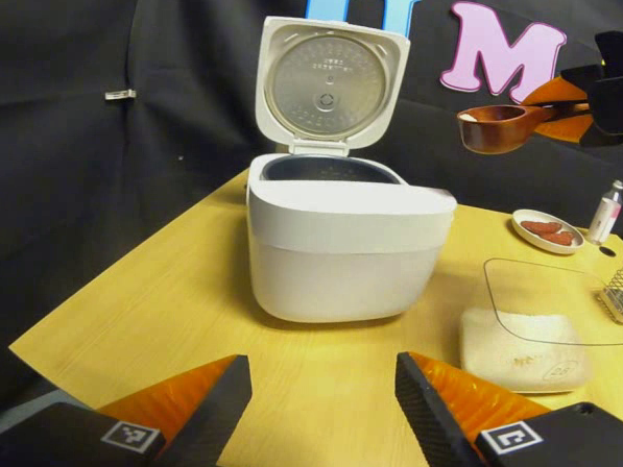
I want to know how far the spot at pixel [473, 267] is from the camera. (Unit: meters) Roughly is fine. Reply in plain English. In this image, the depth of the spot at pixel [473, 267] is roughly 0.56 m.
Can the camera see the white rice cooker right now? Yes
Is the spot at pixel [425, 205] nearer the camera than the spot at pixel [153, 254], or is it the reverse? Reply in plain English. Of the spot at pixel [425, 205] and the spot at pixel [153, 254], nearest the camera position is the spot at pixel [425, 205].
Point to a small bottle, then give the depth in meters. [604, 211], 0.62 m
